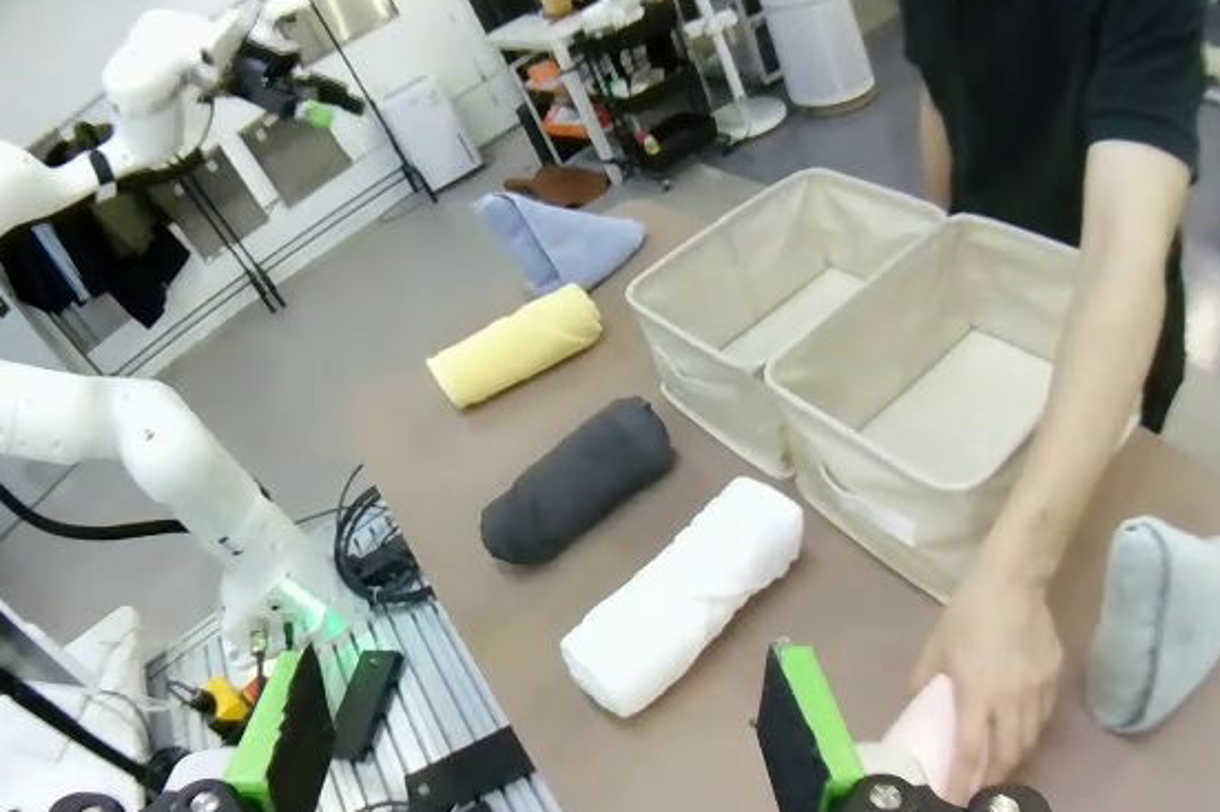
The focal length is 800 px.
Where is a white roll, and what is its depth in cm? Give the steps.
Pixel: (652, 627)
Edge pixels: (586, 692), (782, 496)
Apparent size = sqrt((782 - 586)**2 + (692 - 496)**2) = 277 px
Real size ~ 21.9 cm
Depth = focal length * real size / apparent size = 800 * 21.9 / 277 = 63.2 cm
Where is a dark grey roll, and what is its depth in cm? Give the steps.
Pixel: (618, 452)
Edge pixels: (490, 550), (661, 420)
Apparent size = sqrt((661 - 490)**2 + (550 - 420)**2) = 215 px
Real size ~ 20.7 cm
Depth = focal length * real size / apparent size = 800 * 20.7 / 215 = 77.0 cm
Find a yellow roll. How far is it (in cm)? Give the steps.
Pixel: (554, 328)
Edge pixels: (442, 384), (594, 307)
Apparent size = sqrt((594 - 442)**2 + (384 - 307)**2) = 170 px
Real size ~ 20.9 cm
Depth = focal length * real size / apparent size = 800 * 20.9 / 170 = 98.4 cm
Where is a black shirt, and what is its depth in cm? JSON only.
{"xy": [1055, 43], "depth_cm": 52.7}
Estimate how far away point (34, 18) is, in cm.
292.4
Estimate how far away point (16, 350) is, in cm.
352.1
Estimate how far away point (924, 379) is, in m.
0.733
